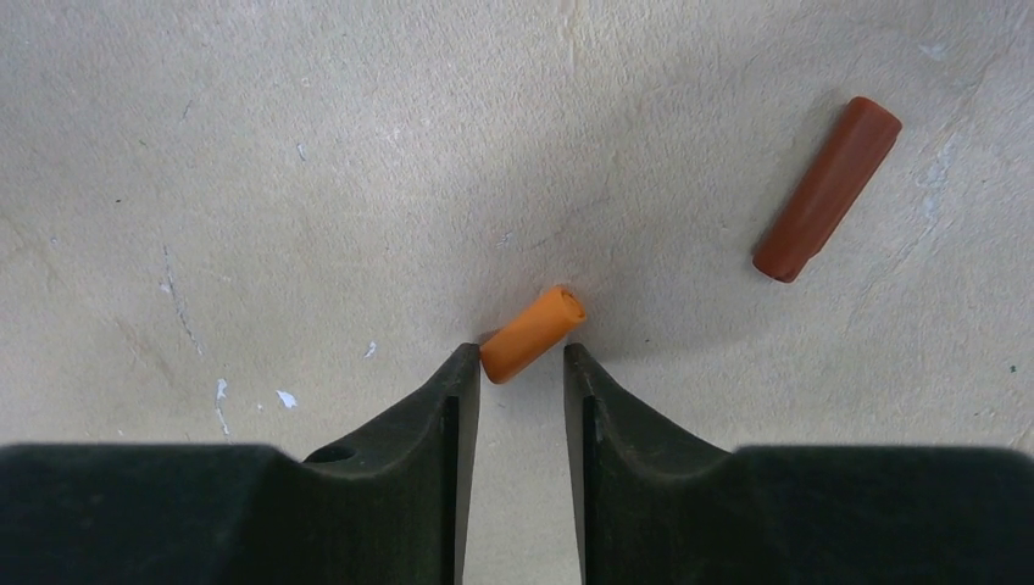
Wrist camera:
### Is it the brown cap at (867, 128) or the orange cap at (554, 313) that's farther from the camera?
The orange cap.

